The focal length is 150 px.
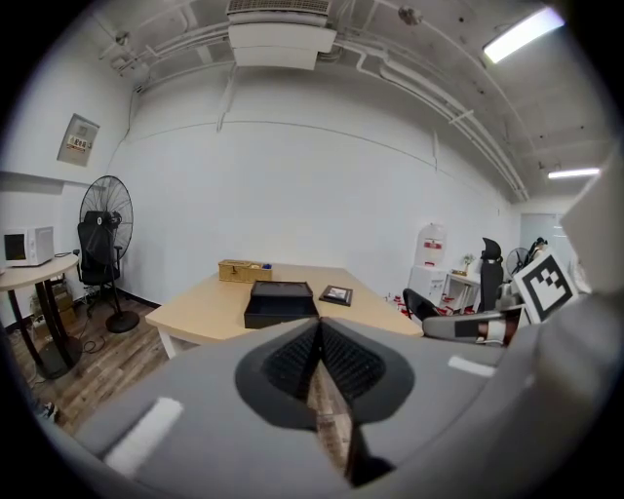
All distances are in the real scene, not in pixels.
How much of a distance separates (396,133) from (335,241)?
1517 mm

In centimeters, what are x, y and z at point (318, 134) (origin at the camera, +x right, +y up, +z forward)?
(3.7, 112.6, 122.5)

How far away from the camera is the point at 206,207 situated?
1148mm

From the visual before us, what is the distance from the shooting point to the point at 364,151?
1311 millimetres

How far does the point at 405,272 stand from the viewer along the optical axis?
1541mm

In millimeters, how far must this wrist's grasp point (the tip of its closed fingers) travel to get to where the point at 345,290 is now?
714

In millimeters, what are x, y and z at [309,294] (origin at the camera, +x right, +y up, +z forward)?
(-20, -185, 569)

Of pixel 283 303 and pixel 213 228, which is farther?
pixel 213 228

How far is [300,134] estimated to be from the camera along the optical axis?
3.947ft

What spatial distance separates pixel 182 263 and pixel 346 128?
2.16 metres

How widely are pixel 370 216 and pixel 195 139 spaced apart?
1.97m

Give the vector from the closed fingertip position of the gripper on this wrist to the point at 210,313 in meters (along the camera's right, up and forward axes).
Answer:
(-0.376, -0.176, 0.320)

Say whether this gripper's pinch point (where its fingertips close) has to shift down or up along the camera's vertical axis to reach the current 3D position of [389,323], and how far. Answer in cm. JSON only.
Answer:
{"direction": "down", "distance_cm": 24.2}

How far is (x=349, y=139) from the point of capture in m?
1.27

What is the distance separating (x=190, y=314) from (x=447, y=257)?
2.62 metres

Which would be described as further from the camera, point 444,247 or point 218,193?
point 444,247

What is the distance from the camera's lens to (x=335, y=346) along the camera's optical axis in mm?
90

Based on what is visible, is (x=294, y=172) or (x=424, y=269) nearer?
(x=294, y=172)

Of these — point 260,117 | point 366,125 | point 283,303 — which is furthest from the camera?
point 366,125

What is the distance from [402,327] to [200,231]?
5.335ft

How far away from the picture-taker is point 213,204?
3.792 feet

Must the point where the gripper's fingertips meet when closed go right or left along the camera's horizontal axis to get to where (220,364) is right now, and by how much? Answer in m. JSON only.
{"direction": "left", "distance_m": 0.047}

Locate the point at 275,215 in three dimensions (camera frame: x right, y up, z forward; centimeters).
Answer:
(-34.5, 28.9, 125.4)

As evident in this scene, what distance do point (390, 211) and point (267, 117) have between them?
159.0 cm

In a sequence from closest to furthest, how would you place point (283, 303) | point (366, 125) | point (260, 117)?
point (283, 303)
point (260, 117)
point (366, 125)

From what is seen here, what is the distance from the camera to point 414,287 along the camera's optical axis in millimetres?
1486

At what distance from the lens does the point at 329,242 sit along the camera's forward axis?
1.35m
